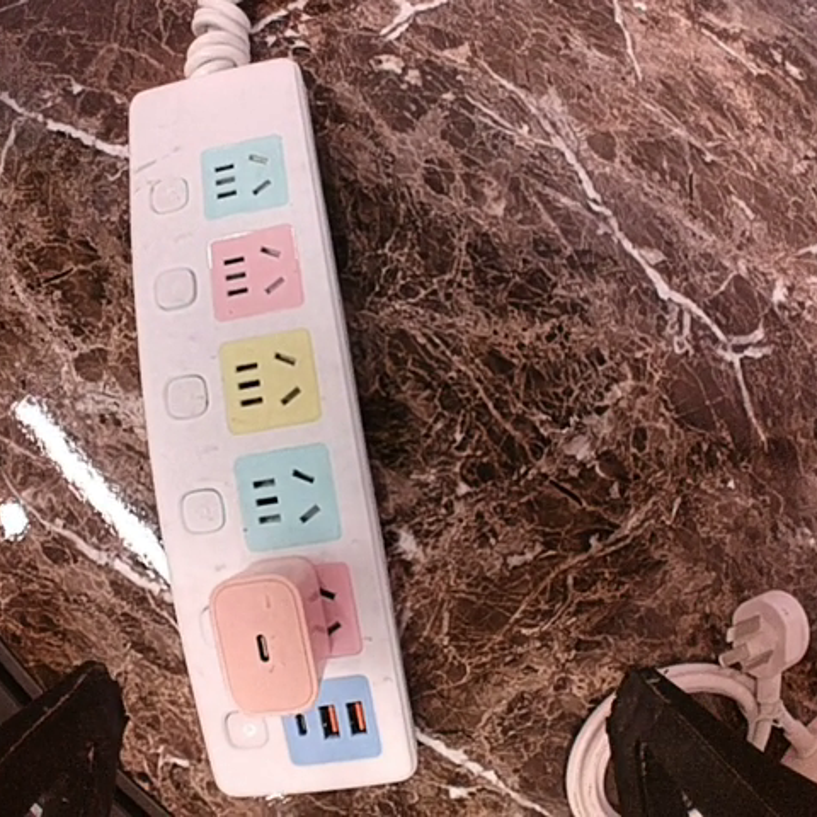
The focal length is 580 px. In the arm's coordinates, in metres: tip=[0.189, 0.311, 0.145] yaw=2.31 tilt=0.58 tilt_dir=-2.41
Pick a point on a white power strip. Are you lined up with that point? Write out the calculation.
White power strip: at (256, 438)
Going straight down, the gripper lands at: (369, 600)
Gap right in the picture ≈ -0.040 m
Gap up in the picture ≈ 0.057 m
Picture right, in the arm's axes = (cos(yaw), sin(yaw)) = (cos(2.31), sin(2.31)) = (-0.674, 0.739)
Picture up, in the arm's axes = (-sin(yaw), cos(yaw)) = (-0.739, -0.674)
Move = gap right * picture right + gap up * picture up = -0.040 * (-0.674, 0.739) + 0.057 * (-0.739, -0.674) = (-0.015, -0.068) m
Goal = tip + move = (0.189, 0.311) + (-0.015, -0.068) = (0.174, 0.243) m
Distance to move = sqrt((-0.015)^2 + (-0.068)^2) = 0.070 m
Lined up (within 0.02 m)? 0.070 >= 0.02, so no
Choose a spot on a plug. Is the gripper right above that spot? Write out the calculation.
Plug: at (770, 628)
Going straight down, the gripper lands at: (369, 600)
Gap right in the picture ≈ 0.167 m
Gap up in the picture ≈ -0.025 m
Picture right, in the arm's axes = (cos(yaw), sin(yaw)) = (cos(2.31), sin(2.31)) = (-0.674, 0.739)
Picture up, in the arm's axes = (-sin(yaw), cos(yaw)) = (-0.739, -0.674)
Move = gap right * picture right + gap up * picture up = 0.167 * (-0.674, 0.739) + (-0.025) * (-0.739, -0.674) = (-0.094, 0.140) m
Goal = tip + move = (0.189, 0.311) + (-0.094, 0.140) = (0.095, 0.451) m
Distance to move = sqrt((-0.094)^2 + 0.140^2) = 0.169 m
Lined up (within 0.02 m)? 0.169 >= 0.02, so no
